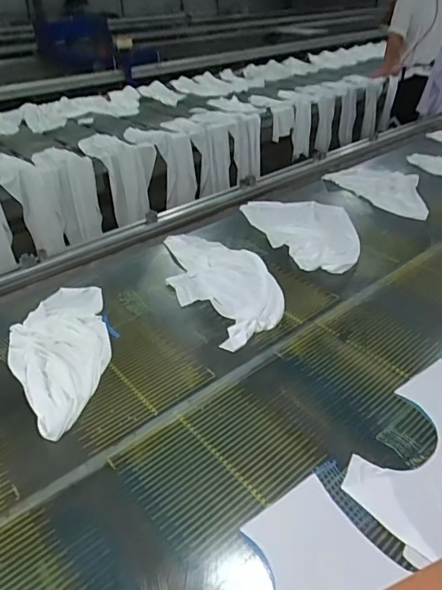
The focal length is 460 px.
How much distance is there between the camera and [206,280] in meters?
1.179

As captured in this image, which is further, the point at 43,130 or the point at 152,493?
the point at 43,130

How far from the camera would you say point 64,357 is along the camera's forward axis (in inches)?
38.15

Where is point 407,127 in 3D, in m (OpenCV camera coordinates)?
(0.845, -0.757, 2.075)

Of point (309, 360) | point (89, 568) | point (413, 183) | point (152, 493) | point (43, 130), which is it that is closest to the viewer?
point (89, 568)

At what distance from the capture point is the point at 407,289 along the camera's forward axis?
3.739 ft

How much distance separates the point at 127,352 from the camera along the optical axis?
3.260ft

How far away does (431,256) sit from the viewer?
1.262 metres

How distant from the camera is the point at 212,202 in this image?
1.519 m

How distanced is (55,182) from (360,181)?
1.168 metres

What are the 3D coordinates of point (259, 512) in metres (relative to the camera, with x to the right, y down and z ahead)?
(0.057, 0.326, 0.696)

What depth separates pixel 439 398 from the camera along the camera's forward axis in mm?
865

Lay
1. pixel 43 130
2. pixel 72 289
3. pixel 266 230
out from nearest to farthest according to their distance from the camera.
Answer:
pixel 72 289 → pixel 266 230 → pixel 43 130

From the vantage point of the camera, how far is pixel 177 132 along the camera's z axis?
2133mm

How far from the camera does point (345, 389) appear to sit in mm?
894

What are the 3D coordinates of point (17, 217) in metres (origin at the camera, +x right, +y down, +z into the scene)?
(-0.828, -0.317, 1.882)

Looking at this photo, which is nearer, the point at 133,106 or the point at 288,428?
the point at 288,428

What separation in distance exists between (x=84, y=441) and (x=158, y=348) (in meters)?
0.255

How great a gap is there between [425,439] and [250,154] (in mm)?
2005

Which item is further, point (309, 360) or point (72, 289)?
point (72, 289)

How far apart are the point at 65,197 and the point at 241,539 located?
5.156 feet

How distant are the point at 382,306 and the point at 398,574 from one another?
1.987ft

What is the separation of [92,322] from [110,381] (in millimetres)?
189
